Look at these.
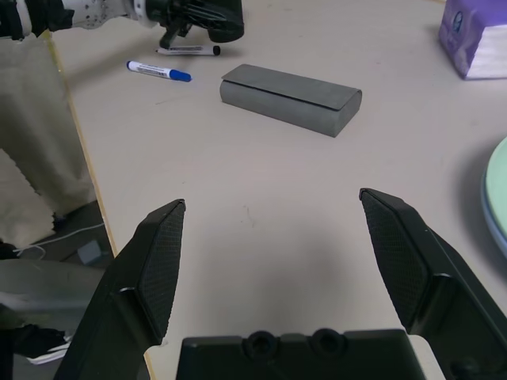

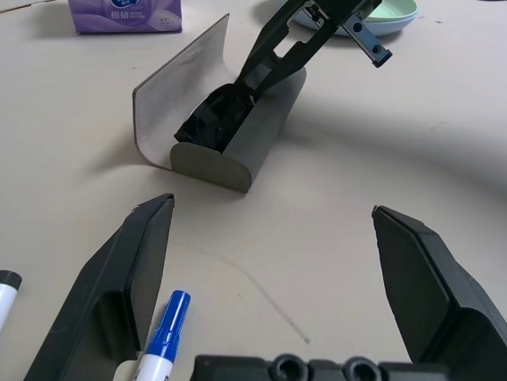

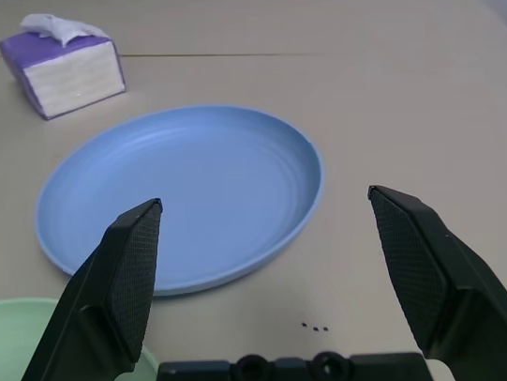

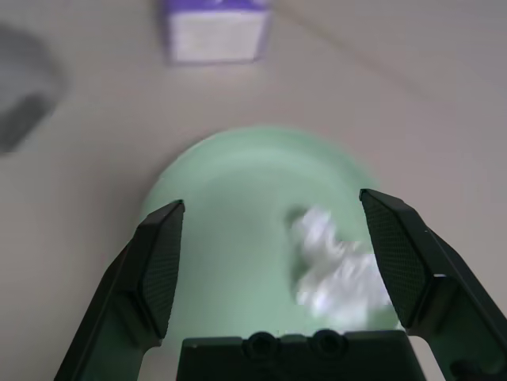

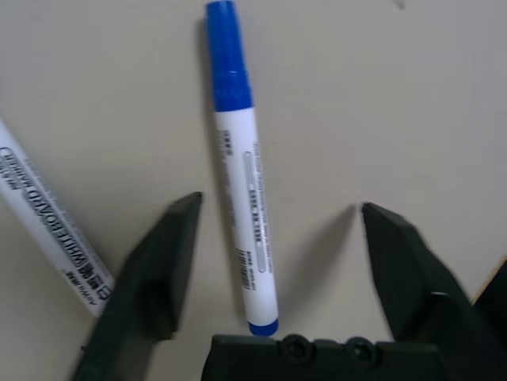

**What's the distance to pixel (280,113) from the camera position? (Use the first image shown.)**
around 13.1 inches

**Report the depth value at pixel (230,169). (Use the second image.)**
around 8.7 inches

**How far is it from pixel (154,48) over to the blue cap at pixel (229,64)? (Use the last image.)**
around 1.1 inches

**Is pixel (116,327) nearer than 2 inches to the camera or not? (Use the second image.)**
nope

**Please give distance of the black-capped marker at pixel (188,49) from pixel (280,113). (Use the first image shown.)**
around 9.3 inches

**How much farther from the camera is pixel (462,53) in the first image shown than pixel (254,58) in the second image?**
2.6 inches

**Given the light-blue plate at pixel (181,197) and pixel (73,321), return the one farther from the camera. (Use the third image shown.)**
the light-blue plate at pixel (181,197)

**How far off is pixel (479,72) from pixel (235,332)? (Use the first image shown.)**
around 14.3 inches

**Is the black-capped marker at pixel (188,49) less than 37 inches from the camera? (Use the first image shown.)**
yep

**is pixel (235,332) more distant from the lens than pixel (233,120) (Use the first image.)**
nope

